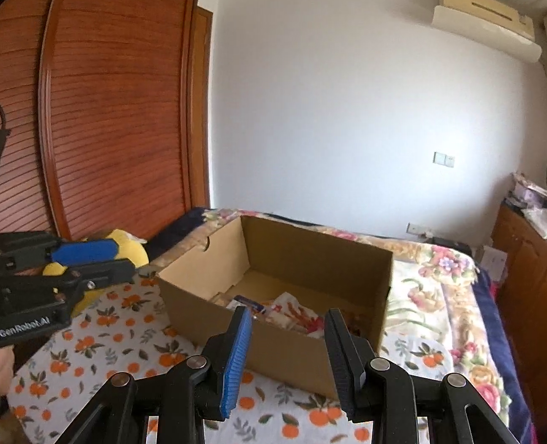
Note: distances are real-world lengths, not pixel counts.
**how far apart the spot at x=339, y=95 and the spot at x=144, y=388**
around 200.4 cm

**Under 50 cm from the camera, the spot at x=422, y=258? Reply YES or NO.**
NO

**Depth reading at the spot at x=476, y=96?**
around 130.3 cm

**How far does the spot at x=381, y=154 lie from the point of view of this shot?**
around 177.3 cm

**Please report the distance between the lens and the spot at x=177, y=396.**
around 5.9 cm

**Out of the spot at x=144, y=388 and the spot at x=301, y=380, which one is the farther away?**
the spot at x=301, y=380

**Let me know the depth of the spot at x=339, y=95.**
around 171.9 cm

